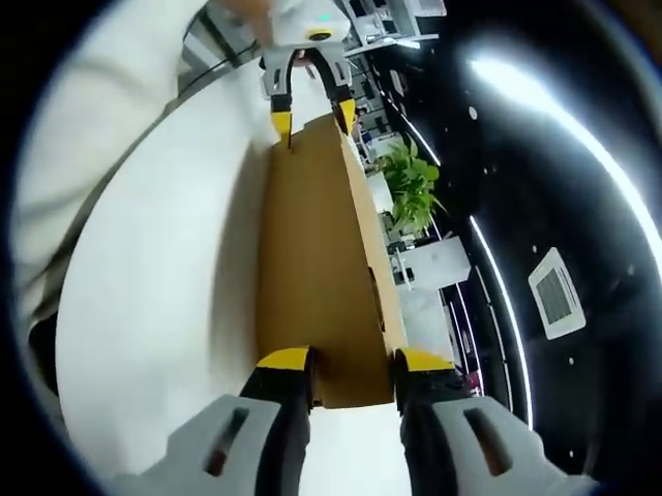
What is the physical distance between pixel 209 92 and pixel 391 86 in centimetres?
630.8

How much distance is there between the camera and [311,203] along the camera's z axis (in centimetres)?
17.1

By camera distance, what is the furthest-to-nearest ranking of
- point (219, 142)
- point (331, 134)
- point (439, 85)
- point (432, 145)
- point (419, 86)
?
1. point (432, 145)
2. point (419, 86)
3. point (439, 85)
4. point (331, 134)
5. point (219, 142)

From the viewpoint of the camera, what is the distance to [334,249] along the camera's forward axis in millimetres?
142

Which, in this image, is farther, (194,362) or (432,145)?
(432,145)

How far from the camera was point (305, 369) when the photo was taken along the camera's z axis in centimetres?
8.6

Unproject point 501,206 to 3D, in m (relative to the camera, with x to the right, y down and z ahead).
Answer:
(2.428, -0.716, 2.769)

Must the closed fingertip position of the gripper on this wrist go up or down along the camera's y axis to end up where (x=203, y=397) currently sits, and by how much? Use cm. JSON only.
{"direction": "down", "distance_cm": 2.9}

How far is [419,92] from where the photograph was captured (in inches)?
147.90

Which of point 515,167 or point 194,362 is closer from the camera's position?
point 194,362

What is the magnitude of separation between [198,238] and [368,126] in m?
5.983

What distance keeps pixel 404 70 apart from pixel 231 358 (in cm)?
577.1

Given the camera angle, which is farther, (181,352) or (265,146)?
(265,146)

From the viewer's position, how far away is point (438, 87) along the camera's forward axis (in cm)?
296.8

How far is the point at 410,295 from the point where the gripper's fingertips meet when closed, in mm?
1157

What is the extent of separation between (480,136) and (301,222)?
11.947ft

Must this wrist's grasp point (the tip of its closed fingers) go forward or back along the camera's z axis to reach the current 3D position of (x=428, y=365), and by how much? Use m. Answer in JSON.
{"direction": "back", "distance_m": 0.041}

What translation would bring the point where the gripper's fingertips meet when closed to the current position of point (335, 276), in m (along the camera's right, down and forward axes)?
(-0.019, -0.040, 0.005)

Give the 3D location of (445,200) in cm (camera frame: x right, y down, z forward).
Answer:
(234.3, -120.9, 476.5)

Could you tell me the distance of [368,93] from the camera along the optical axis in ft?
15.591

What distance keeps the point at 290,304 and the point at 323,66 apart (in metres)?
0.269

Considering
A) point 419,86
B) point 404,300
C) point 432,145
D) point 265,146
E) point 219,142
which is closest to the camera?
point 219,142

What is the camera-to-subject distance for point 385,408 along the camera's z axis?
1.235 feet

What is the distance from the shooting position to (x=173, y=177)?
0.107m

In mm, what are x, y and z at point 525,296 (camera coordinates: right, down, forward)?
(2809, 706, 2521)

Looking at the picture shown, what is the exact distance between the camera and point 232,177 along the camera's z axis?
17.2 cm

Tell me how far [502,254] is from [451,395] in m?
4.062
